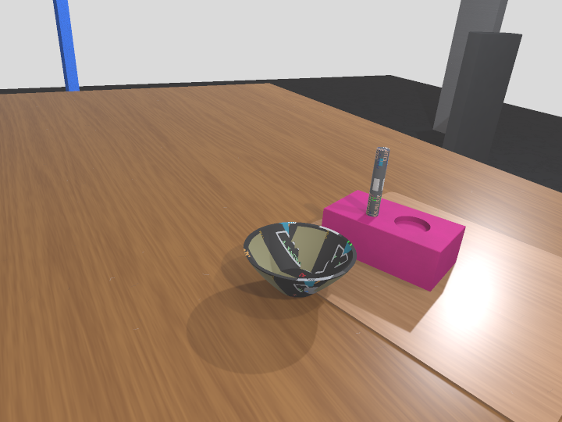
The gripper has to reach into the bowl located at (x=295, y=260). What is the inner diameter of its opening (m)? 0.09 m
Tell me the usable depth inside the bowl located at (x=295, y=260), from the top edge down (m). 0.03 m
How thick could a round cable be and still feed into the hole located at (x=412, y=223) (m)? 0.03 m
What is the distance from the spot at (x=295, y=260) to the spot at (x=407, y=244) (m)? 0.10 m
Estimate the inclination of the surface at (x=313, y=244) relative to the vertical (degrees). 38 degrees
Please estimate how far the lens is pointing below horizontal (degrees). 26 degrees
